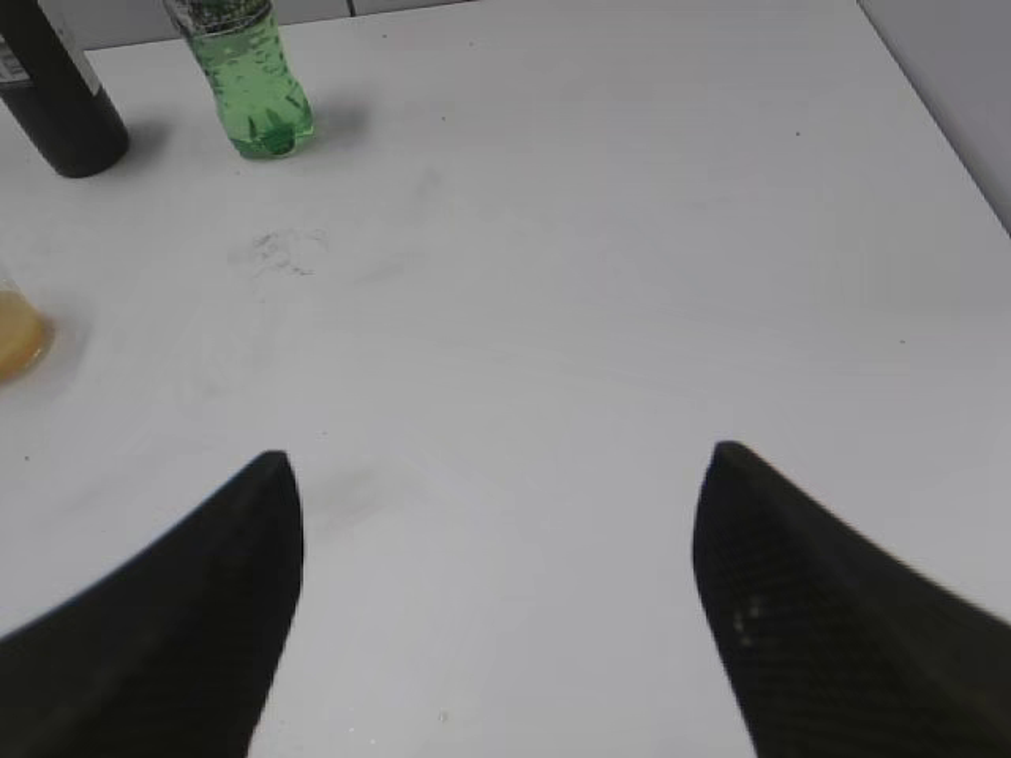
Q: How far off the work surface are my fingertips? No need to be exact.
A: 22 cm
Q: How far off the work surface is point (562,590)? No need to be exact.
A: 0 cm
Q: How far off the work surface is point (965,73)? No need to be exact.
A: 3 cm
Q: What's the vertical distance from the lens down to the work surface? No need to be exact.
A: 33 cm
